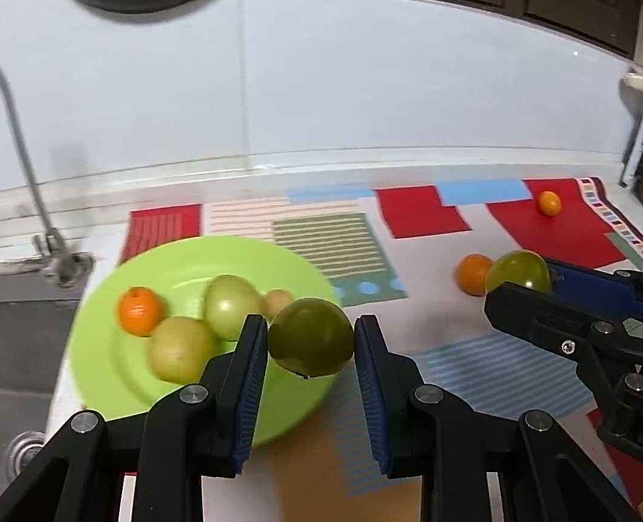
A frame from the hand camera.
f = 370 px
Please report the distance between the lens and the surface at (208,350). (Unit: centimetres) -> Roughly 23.3 centimetres
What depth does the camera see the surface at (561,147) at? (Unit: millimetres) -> Roughly 498 millimetres
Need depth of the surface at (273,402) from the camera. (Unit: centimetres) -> Roughly 23.1 centimetres
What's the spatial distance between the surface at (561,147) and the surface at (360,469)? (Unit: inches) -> Roughly 22.4 inches
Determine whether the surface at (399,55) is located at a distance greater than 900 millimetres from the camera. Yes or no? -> No
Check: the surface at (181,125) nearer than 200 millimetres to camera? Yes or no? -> No
